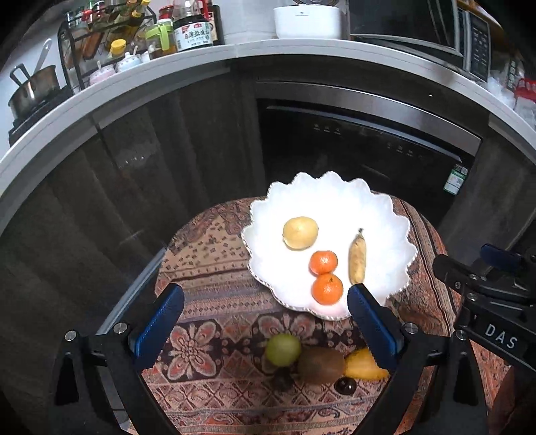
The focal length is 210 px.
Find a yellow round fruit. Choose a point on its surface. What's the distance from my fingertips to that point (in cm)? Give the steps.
Where the fingertips would meet: pixel (265, 281), depth ≈ 13.1 cm
Yellow round fruit: pixel (300, 233), depth ≈ 32.6 cm
Forward = object depth − fingertip depth = 32.6 − 13.1 = 19.5 cm
Right of the fingertips ≈ 5.6 cm
Down from the fingertips ≈ -2.6 cm
Total distance = √(forward² + right² + down²) = √(19.5² + 5.6² + (-2.6)²) = 20.5 cm
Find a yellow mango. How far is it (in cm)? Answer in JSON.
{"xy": [363, 365], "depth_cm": 20.1}
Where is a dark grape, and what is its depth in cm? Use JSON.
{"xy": [346, 385], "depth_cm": 19.2}
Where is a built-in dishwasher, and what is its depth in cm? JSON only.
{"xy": [362, 144], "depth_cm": 43.8}
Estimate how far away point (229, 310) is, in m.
0.300
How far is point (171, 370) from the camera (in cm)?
23.0
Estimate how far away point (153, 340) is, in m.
0.067
